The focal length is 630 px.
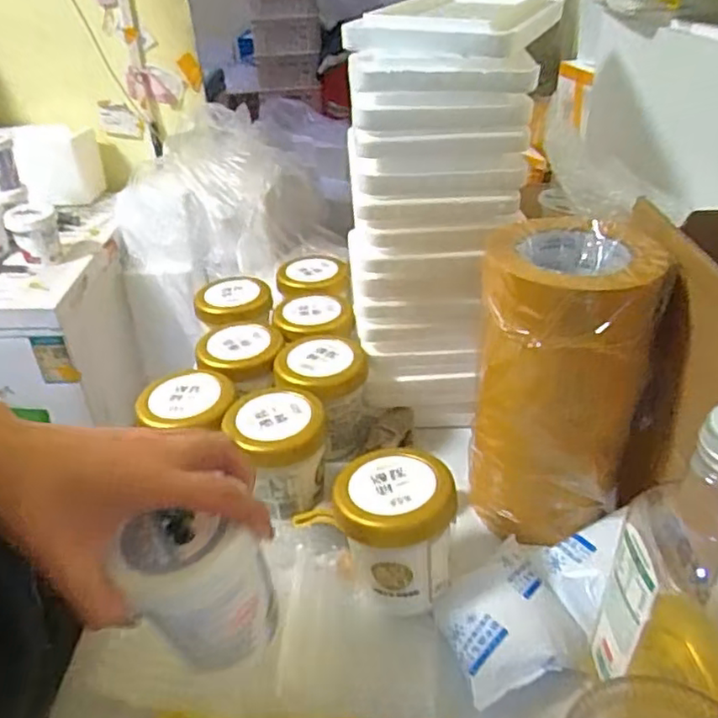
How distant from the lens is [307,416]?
540 millimetres

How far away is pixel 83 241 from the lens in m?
1.311

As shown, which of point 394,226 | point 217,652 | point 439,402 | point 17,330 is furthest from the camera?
point 17,330

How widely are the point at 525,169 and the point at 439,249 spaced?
3.87 inches

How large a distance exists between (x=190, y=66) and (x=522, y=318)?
54.26 inches

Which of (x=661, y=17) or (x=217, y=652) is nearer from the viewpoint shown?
(x=217, y=652)

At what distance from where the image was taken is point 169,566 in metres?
0.345

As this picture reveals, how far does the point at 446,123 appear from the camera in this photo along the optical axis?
507 mm

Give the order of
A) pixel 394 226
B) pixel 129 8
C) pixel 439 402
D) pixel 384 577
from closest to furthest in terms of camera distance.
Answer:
pixel 384 577
pixel 394 226
pixel 439 402
pixel 129 8

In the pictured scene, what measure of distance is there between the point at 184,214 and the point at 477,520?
103.6 centimetres

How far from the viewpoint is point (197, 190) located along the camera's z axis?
133.9cm

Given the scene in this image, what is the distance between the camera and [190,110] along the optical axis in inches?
60.05

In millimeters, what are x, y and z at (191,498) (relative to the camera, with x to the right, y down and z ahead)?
(-92, 76, 342)

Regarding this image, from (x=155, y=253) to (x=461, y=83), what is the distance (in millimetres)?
1013

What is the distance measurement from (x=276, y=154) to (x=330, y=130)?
1242 millimetres

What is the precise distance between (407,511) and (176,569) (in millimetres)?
166

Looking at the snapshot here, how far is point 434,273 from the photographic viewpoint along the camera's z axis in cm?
57.7

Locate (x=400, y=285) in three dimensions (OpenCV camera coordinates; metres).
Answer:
(0.039, -0.069, 0.587)

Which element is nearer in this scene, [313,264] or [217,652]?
[217,652]

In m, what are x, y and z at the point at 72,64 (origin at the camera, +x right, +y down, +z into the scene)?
(-0.678, -0.698, 1.484)

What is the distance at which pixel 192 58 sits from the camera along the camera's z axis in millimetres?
1511

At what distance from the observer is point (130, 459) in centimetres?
34.2

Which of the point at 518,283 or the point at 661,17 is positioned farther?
the point at 661,17
